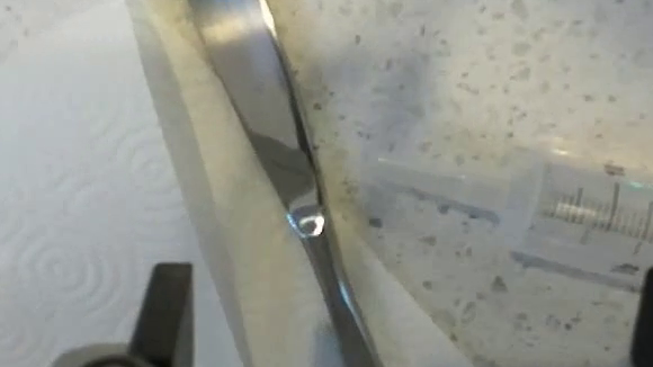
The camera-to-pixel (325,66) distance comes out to 24 cm.
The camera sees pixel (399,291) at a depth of 25 cm.
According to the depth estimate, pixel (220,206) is 24 cm from the camera.
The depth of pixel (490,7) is 23 cm.
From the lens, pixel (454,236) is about 24 cm away.
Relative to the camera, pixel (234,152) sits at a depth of 24 cm.
